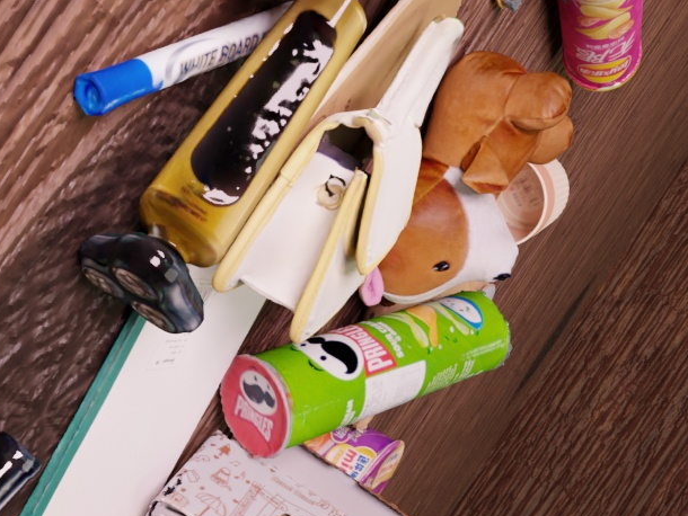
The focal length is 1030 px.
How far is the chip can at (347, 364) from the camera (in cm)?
75.5
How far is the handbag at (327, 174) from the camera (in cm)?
55.8
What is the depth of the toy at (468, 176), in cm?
73.8
